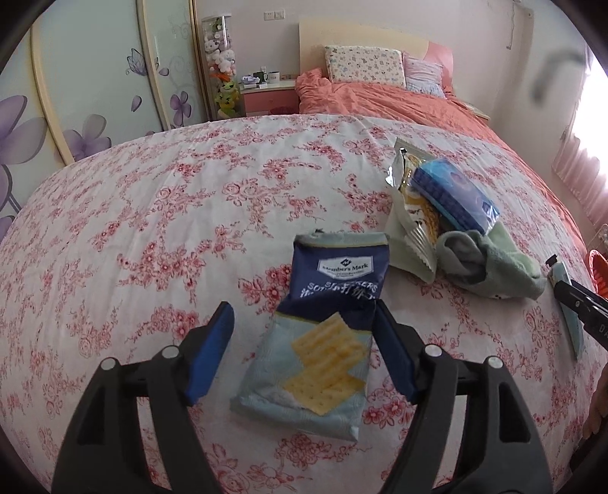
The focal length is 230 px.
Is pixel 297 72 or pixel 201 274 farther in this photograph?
pixel 297 72

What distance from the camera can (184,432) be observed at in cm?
3.5

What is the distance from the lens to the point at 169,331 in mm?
119

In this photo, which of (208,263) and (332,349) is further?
(208,263)

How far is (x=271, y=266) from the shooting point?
0.150 metres

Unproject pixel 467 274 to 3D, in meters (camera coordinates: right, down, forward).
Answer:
(0.105, 0.017, 0.121)

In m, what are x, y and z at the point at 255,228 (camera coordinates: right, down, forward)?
(-0.035, -0.014, 0.171)

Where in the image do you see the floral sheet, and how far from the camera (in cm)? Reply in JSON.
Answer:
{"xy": [171, 213], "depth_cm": 18.4}

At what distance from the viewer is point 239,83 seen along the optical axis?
5.183ft

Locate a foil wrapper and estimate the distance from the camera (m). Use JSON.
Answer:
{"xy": [405, 198], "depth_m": 0.155}

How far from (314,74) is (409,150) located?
1721mm

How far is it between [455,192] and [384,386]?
135 millimetres

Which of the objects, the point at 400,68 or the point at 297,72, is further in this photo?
the point at 297,72

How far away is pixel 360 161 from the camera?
0.758ft

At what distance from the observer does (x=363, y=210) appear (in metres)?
0.183

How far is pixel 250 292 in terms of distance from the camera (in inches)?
5.45

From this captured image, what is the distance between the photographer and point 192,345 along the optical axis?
0.225 ft

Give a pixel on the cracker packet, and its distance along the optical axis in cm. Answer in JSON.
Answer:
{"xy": [323, 342], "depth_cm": 8.5}

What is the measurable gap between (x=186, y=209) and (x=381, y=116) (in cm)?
114.1

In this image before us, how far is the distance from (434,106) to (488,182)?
1550mm
